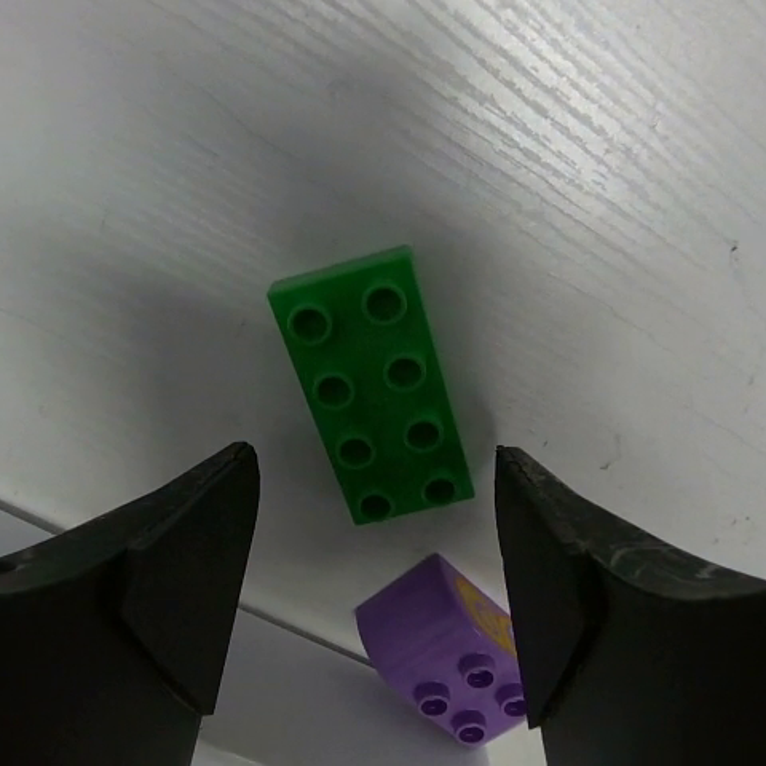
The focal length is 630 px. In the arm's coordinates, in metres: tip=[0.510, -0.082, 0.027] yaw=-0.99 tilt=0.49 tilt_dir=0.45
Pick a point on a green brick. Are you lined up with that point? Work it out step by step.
Green brick: at (353, 326)
Spot straight below the gripper: (374, 457)
Gap right in the picture ≈ -0.004 m
Gap up in the picture ≈ 0.032 m
Picture right, in the arm's axes = (cos(yaw), sin(yaw)) = (cos(-0.99), sin(-0.99)) = (0.549, -0.836)
Picture up, in the arm's axes = (-sin(yaw), cos(yaw)) = (0.836, 0.549)
Move = gap right · picture right + gap up · picture up = -0.004 · (0.549, -0.836) + 0.032 · (0.836, 0.549) = (0.025, 0.021) m
Target = tip + move = (0.510, -0.082) + (0.025, 0.021) = (0.535, -0.061) m
Length of the move = √(0.025² + 0.021²) = 0.033 m
Lined up (within 0.02 m)? 0.033 ≥ 0.02, so no
